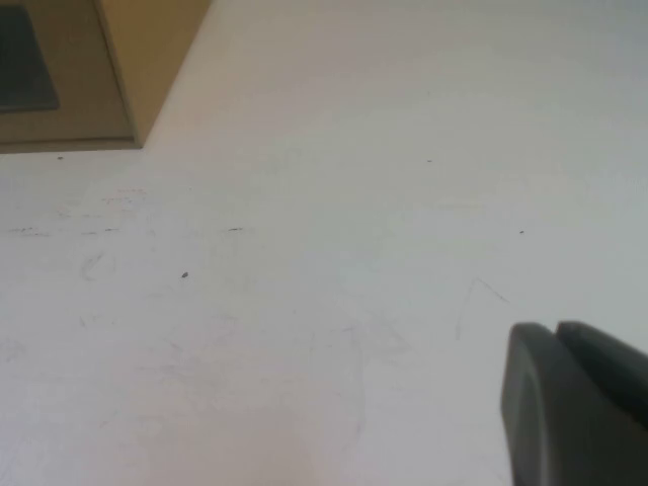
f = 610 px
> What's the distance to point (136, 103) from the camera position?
454 mm
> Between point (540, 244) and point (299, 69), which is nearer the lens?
Point (540, 244)
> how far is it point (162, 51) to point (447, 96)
240 mm
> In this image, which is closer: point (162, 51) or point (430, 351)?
Point (430, 351)
